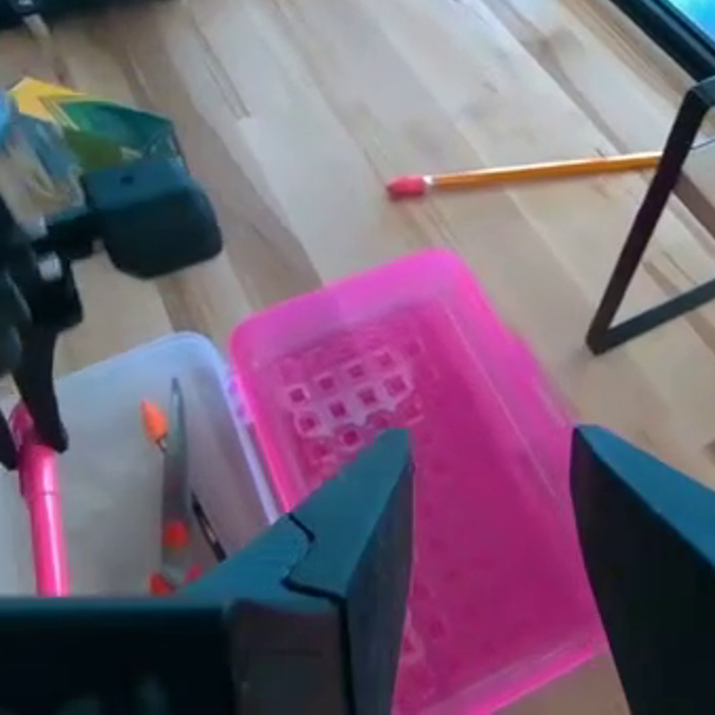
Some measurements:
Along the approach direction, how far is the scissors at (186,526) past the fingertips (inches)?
6.8
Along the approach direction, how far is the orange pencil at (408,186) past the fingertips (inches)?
13.6
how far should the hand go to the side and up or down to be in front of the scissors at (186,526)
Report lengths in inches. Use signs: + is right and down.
(-5.1, +5.5)
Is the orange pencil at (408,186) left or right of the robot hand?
left
